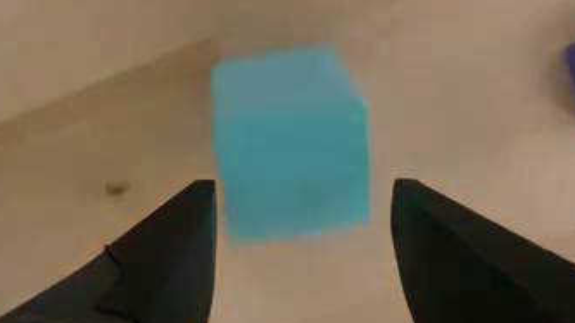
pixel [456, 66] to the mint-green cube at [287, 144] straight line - 8.5 centimetres.
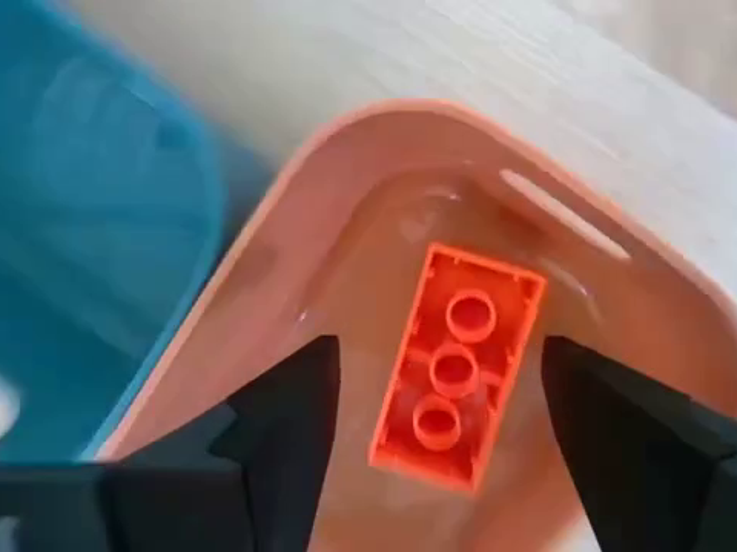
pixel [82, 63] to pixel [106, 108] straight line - 1.7 centimetres.
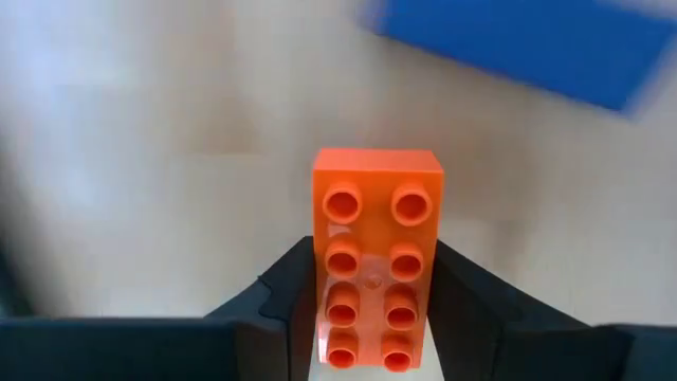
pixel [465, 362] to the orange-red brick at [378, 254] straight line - 3.1 centimetres.
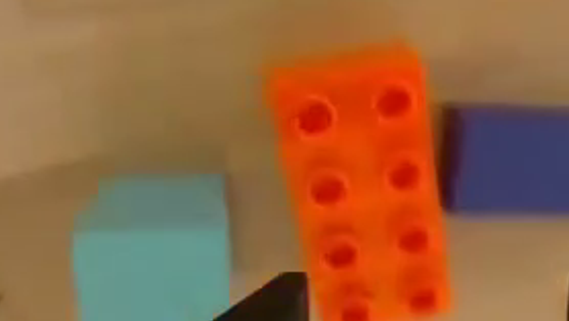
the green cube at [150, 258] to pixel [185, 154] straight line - 4.3 centimetres.
